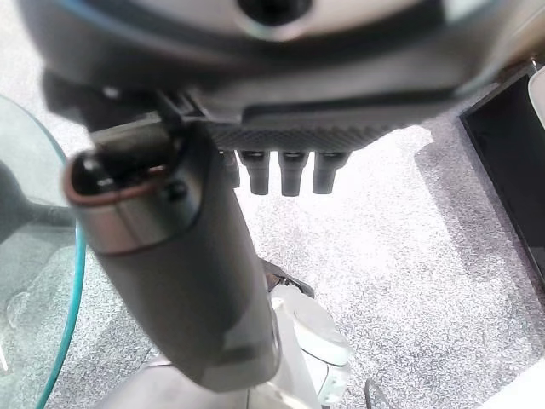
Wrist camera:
Guess how far the surface at (281, 210) is from the lens.

about 59 cm

Please compute the straight-line distance between the surface at (535, 213) and the surface at (281, 210).

about 51 cm

What's the camera depth reading for the surface at (535, 213)?

about 50 cm

How much distance separates the camera from the surface at (464, 355)?

about 55 cm

does the camera sit more than 40 cm from the surface at (282, 319)

no

Has the surface at (484, 126) got more than 40 cm of space between it and the camera?

yes

